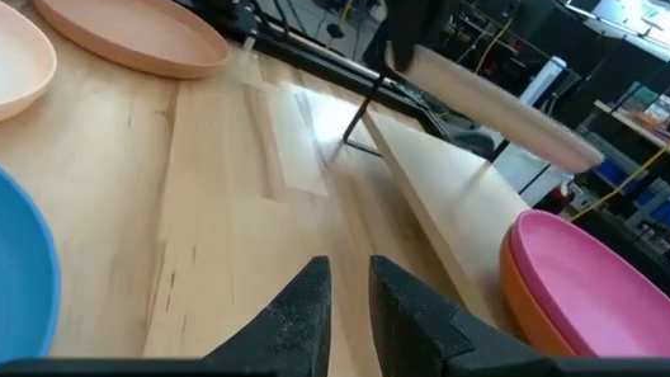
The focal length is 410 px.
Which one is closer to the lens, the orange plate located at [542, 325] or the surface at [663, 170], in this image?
orange plate located at [542, 325]
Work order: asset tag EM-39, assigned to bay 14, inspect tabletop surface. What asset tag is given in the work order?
The asset tag given is EM-39.
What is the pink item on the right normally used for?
It is normally used for holding or serving food.
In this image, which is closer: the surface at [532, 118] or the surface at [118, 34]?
surface at [532, 118]
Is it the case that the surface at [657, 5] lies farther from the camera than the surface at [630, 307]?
Yes.
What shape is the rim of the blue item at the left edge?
Its rim is round, though only part of it is in view.
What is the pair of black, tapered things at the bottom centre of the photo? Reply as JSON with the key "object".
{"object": "gripper fingers"}
